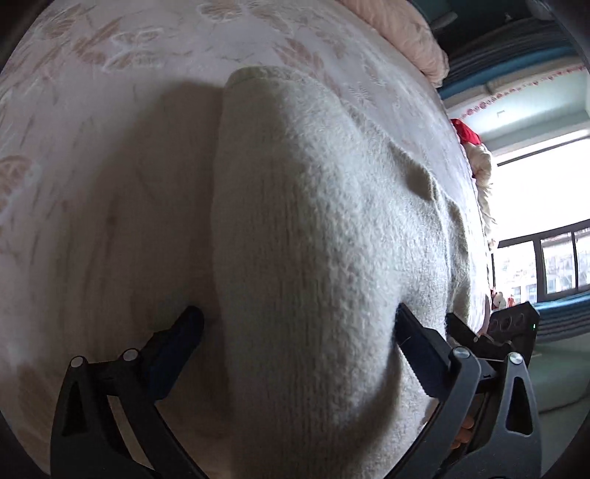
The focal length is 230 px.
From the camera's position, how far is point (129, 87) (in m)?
0.088

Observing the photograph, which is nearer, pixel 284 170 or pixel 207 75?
pixel 284 170

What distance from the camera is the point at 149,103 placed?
0.097 metres

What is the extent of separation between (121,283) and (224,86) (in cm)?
14.4

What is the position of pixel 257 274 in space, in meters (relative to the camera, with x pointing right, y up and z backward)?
(-0.013, -0.012, -0.077)

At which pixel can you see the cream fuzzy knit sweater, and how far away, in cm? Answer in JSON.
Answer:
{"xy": [313, 240], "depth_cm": 7.6}

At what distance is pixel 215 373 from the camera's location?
95 mm

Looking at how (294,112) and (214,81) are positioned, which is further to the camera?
(214,81)

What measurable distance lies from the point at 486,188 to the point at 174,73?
190.8 cm

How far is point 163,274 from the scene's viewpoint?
0.093 meters

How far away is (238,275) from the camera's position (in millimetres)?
81

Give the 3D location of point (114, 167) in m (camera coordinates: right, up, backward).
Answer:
(-0.091, 0.036, -0.084)

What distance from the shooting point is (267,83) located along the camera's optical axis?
105mm

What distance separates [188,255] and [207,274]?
0.013 metres

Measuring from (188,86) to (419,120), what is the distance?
0.533 meters

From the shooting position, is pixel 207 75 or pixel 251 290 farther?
pixel 207 75

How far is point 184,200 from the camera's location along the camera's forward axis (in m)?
0.105

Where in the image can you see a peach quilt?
(401, 33)

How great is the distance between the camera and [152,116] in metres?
0.097

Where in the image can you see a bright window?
(542, 228)
